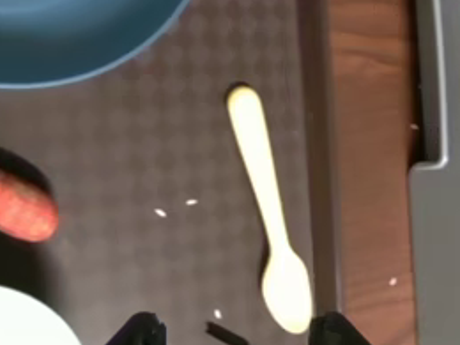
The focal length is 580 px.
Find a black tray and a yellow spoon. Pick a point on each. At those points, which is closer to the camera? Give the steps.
Black tray: at (124, 135), depth ≈ 32.4 cm
Yellow spoon: at (285, 285), depth ≈ 36.8 cm
Compare the depths: 32.4 < 36.8
Closer: black tray
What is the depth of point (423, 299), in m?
0.429
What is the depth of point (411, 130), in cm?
43.4
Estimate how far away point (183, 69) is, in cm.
34.0
